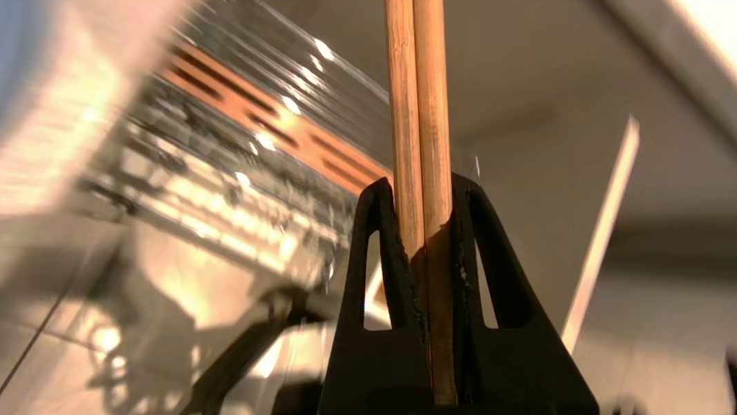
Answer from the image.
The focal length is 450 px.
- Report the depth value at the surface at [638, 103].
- 52.9 cm
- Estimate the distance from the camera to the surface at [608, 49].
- 46.9 cm
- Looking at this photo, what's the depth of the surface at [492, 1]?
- 46.8 cm
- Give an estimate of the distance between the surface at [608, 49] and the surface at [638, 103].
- 10.2 cm
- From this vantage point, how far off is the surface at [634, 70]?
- 48.3 cm
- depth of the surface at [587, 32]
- 46.0 cm
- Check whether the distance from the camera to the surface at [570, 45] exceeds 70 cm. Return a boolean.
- false
